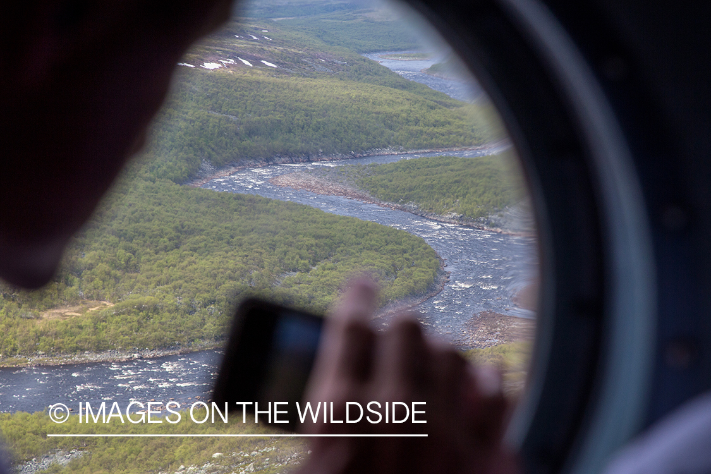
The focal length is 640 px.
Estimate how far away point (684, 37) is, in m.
0.340
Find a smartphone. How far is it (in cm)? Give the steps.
Position in the image: (268, 358)
Endpoints: (248, 411), (288, 308)
Size in the image = √((288 − 248)² + (411 − 308)²) = 110 px
True size ≈ 5.9 cm
Depth = focal length × true size ÷ size in the image = 640 × 5.9 ÷ 110 = 34.3 cm
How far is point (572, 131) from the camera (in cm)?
35.8
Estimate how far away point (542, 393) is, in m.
0.364
